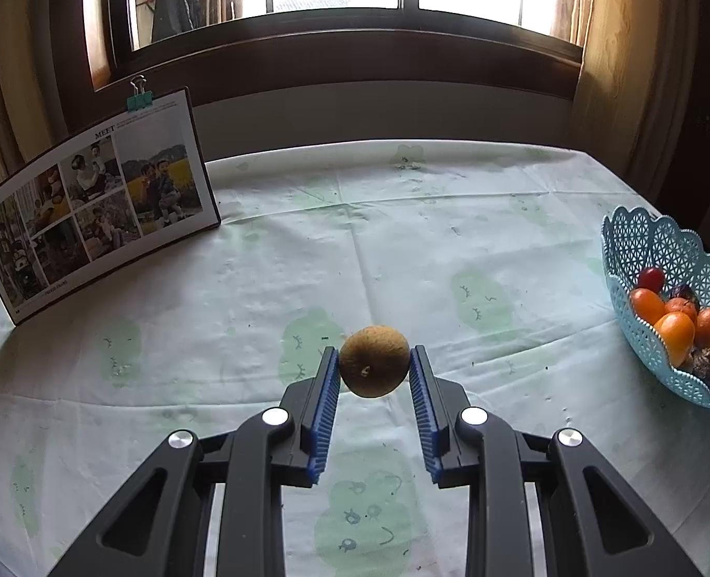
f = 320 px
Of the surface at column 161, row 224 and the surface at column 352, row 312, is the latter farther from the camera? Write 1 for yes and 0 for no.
0
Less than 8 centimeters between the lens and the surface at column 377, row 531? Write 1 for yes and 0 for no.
0
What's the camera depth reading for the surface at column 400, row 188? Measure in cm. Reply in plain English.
It's roughly 32.0 centimeters from the lens.
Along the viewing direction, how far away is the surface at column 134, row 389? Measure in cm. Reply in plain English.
17.1 centimeters, roughly.
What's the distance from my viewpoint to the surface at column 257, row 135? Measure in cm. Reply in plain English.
Maybe 58.1 centimeters.
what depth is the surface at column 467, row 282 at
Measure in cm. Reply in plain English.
Estimated at 22.9 centimeters.
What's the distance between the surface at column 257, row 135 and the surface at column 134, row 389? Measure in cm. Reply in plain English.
I get 56.0 centimeters.
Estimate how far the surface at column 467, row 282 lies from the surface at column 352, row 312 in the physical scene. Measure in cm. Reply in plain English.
Around 8.8 centimeters, point to point.
